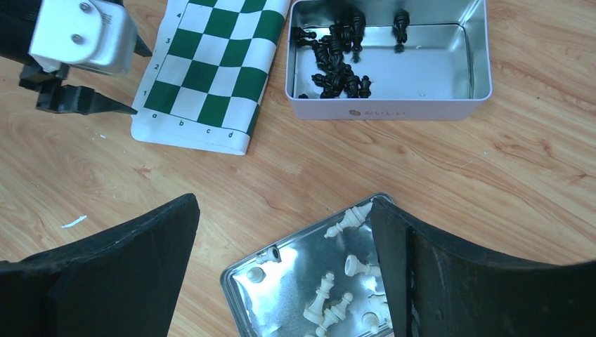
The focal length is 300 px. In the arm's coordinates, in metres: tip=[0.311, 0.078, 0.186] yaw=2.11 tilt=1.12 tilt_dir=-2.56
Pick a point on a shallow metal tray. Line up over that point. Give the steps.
Shallow metal tray: at (268, 303)
Spot straight below the gripper: (307, 223)
Offset right in the image ≈ -0.041 m
Offset up in the image ≈ -0.078 m
Image right, in the arm's axes = (cos(yaw), sin(yaw)) = (cos(2.11), sin(2.11)) = (-0.513, 0.858)
Image up, in the arm's axes = (-sin(yaw), cos(yaw)) = (-0.858, -0.513)
Move = offset right · image right + offset up · image up = -0.041 · (-0.513, 0.858) + (-0.078) · (-0.858, -0.513) = (0.088, 0.005) m
Target = tip + move = (0.311, 0.078) + (0.088, 0.005) = (0.399, 0.083) m
Distance to move = √(0.088² + 0.005²) = 0.088 m
Lined up already (within 0.02 m)? 0.088 ≥ 0.02, so no
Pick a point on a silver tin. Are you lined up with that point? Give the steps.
Silver tin: at (431, 80)
Spot straight below the gripper: (307, 223)
Offset right in the image ≈ 0.139 m
Offset up in the image ≈ 0.153 m
Image right, in the arm's axes = (cos(yaw), sin(yaw)) = (cos(2.11), sin(2.11)) = (-0.513, 0.858)
Image up, in the arm's axes = (-sin(yaw), cos(yaw)) = (-0.858, -0.513)
Move = offset right · image right + offset up · image up = 0.139 · (-0.513, 0.858) + 0.153 · (-0.858, -0.513) = (-0.203, 0.041) m
Target = tip + move = (0.311, 0.078) + (-0.203, 0.041) = (0.108, 0.119) m
Distance to move = √((-0.203)² + 0.041²) = 0.207 m
Lined up (within 0.02 m)? 0.207 ≥ 0.02, so no
